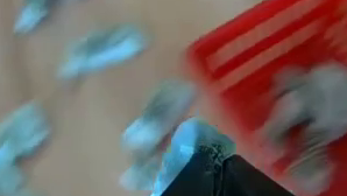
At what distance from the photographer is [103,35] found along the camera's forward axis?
0.286m

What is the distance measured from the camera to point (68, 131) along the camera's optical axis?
259 millimetres

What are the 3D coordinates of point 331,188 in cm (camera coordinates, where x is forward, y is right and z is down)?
(21.3, 9.1, 5.2)

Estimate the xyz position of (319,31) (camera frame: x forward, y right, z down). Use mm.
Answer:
(248, 97, -44)

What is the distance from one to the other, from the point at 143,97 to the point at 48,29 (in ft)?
0.337

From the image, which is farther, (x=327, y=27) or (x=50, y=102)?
(x=50, y=102)

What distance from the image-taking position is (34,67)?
0.944ft

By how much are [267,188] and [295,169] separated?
0.139 metres

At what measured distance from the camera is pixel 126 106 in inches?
10.24

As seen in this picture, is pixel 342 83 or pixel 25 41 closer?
pixel 342 83

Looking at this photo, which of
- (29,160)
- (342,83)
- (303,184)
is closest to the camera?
(303,184)

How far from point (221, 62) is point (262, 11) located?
37 mm

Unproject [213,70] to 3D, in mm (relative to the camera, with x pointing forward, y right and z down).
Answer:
(224, 24, -16)

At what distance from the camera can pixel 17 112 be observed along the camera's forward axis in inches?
10.39

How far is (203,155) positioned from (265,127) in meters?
0.134

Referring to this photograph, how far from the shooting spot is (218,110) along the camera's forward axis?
9.77 inches

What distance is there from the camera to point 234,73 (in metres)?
0.236

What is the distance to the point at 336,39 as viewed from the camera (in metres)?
0.247

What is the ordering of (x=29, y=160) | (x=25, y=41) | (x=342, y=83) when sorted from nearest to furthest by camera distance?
(x=342, y=83) → (x=29, y=160) → (x=25, y=41)

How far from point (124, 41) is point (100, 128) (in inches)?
2.67

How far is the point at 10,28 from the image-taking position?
0.308 metres

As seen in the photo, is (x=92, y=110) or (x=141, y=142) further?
(x=92, y=110)

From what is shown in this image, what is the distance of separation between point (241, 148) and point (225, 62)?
2.16 inches
